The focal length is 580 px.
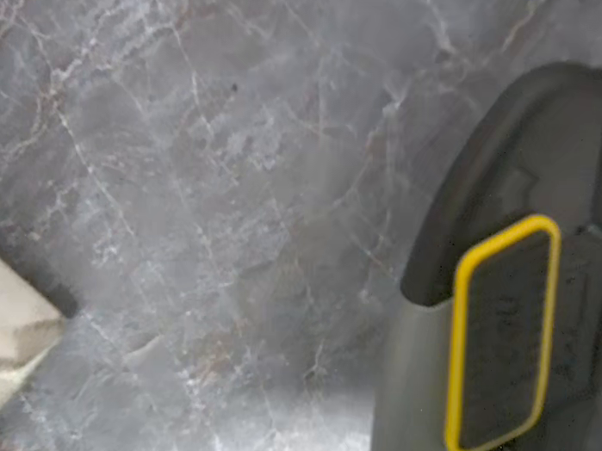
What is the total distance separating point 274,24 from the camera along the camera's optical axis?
11.1 centimetres

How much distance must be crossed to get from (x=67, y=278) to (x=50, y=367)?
0.02 meters

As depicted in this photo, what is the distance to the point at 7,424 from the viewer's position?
0.15m

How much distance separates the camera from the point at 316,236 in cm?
11.4

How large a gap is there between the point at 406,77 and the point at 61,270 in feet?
0.29

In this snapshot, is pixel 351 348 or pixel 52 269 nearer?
pixel 351 348

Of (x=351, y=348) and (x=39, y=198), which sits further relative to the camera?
(x=39, y=198)

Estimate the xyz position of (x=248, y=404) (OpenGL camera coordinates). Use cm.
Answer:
(-1.1, -3.6, -12.4)

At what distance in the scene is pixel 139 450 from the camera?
135 mm

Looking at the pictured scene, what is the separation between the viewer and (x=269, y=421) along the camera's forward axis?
122 mm

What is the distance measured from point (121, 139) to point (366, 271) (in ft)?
0.19

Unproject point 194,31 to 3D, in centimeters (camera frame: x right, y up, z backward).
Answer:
(-2.1, 3.5, -11.7)

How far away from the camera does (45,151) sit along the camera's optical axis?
0.437 ft

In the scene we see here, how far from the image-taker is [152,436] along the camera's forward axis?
0.437 ft

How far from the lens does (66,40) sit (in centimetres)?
12.7

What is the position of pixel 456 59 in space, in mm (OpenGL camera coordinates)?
(27, 26, -101)

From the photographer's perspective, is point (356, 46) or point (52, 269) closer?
point (356, 46)

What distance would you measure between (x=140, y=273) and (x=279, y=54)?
0.174 ft

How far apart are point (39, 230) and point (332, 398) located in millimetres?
77

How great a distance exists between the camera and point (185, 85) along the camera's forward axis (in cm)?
11.9
